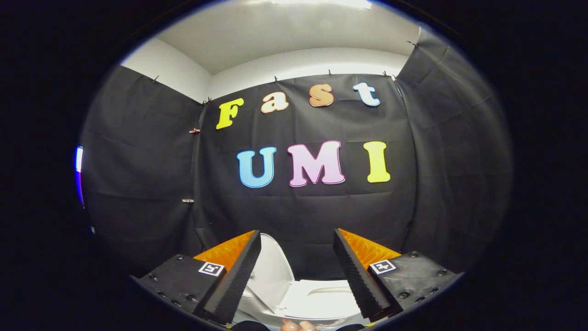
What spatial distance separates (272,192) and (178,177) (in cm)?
88.1

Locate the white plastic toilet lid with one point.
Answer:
(270, 271)

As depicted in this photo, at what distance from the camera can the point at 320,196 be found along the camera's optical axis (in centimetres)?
93.2

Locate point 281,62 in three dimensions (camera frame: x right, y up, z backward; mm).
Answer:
(-209, 1607, -1434)

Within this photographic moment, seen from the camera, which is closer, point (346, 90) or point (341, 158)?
point (341, 158)

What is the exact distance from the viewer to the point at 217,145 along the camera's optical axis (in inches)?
46.45

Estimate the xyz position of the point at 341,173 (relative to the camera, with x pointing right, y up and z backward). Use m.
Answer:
(0.279, -0.011, -0.940)

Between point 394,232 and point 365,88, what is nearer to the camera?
point 394,232

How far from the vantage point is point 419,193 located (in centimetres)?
81.5

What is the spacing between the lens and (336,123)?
1047mm

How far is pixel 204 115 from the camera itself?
1358 millimetres

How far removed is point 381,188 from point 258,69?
2.037 metres

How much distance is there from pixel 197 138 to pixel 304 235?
1.417 meters

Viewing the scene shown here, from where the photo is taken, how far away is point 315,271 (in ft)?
2.816

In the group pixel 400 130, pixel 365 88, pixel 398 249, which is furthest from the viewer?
pixel 365 88

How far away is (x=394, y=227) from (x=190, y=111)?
2.260 meters

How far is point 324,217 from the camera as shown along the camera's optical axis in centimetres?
90.6

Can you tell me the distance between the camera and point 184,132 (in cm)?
113.4
